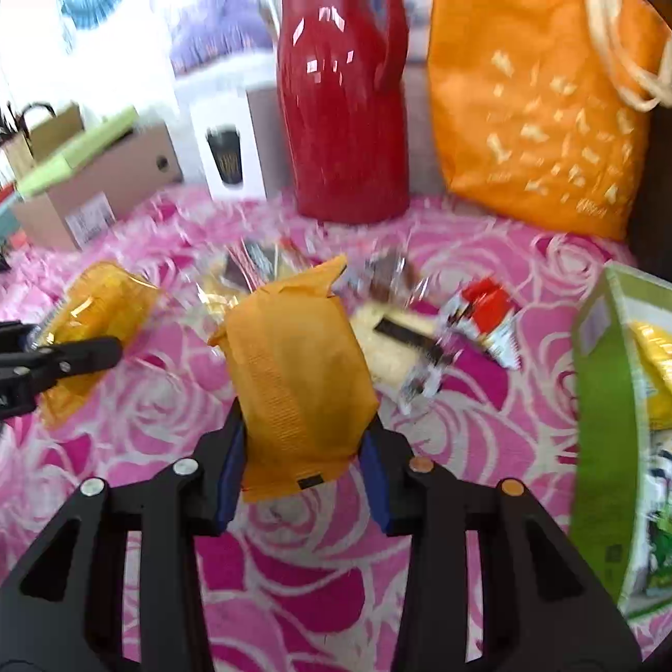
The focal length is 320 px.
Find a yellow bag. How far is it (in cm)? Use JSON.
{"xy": [295, 365], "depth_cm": 10.2}
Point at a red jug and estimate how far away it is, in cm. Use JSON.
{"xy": [339, 71], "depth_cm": 21.6}
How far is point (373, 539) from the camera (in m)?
0.13
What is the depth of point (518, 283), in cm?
22.0
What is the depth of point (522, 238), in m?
0.25
